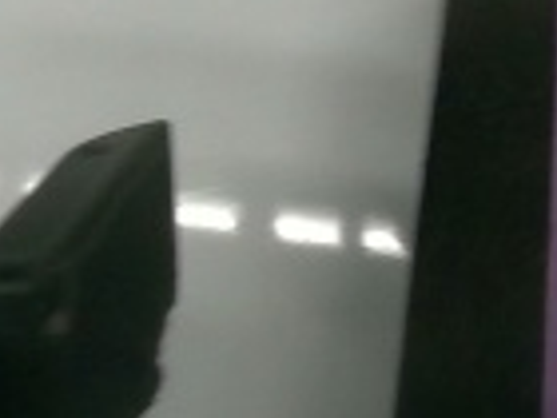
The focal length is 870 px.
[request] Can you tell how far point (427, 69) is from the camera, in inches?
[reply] 6 in.
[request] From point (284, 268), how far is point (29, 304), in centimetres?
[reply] 9 cm.
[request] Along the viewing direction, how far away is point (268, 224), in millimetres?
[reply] 156 mm.
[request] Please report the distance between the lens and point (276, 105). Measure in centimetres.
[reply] 16 cm.
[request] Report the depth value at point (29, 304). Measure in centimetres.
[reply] 7 cm.
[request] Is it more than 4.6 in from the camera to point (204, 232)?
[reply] Yes.
